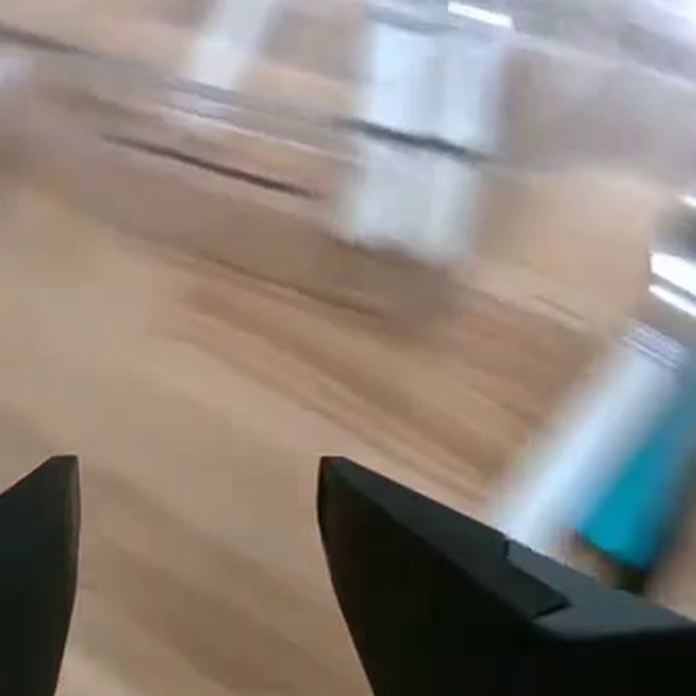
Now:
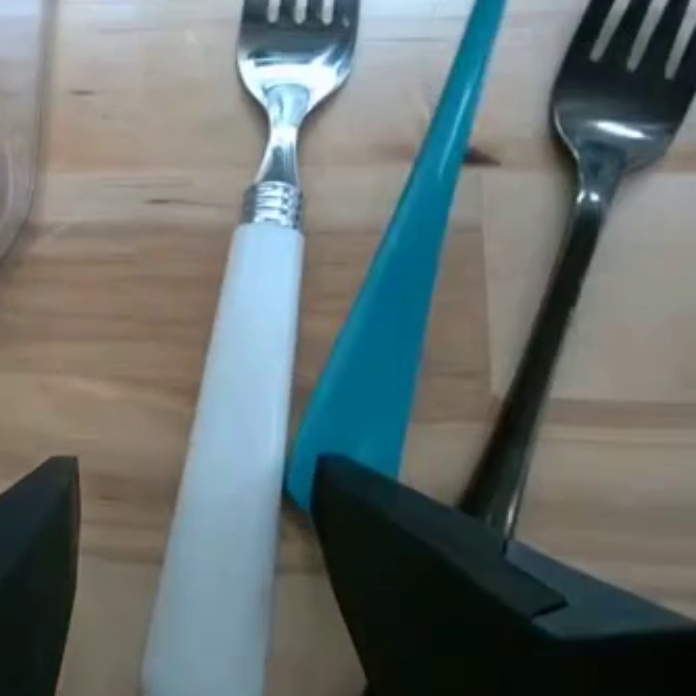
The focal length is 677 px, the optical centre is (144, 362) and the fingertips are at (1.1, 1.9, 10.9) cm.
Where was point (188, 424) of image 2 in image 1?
[525, 438]
